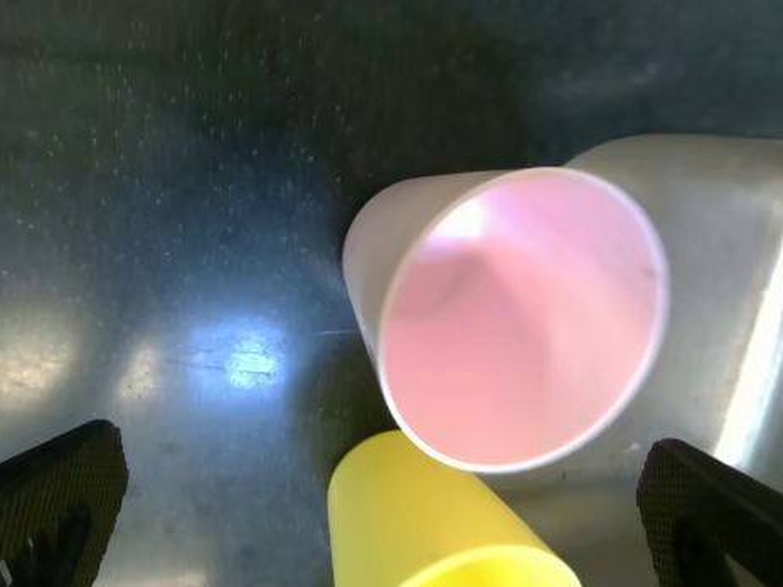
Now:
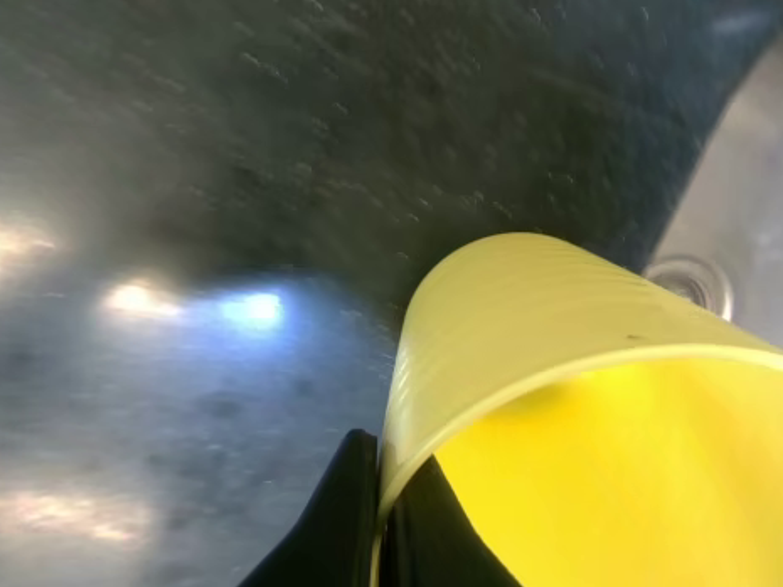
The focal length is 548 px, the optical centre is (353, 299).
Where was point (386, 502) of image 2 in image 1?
on the gripper
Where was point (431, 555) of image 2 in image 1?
on the gripper
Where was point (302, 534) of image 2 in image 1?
on the gripper
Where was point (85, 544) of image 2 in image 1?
out of view
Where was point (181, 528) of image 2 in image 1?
out of view
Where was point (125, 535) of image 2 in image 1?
out of view
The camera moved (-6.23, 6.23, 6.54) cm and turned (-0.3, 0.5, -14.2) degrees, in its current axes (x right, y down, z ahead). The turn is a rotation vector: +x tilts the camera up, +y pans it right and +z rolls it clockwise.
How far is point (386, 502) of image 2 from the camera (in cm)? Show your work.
Same point in image 1: it moves with the camera, so can't triangulate
Estimated depth ~ 7.4 cm
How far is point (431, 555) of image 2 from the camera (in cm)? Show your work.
Same point in image 1: it moves with the camera, so can't triangulate
Estimated depth ~ 6.3 cm
